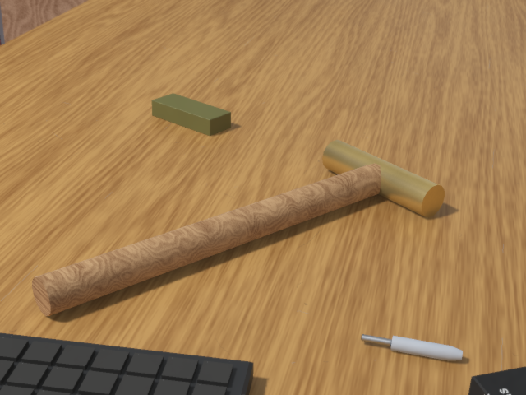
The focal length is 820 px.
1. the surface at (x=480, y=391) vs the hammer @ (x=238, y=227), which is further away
The hammer @ (x=238, y=227)
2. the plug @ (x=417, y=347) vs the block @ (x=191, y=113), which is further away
The block
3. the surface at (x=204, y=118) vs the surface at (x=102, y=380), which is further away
The surface at (x=204, y=118)
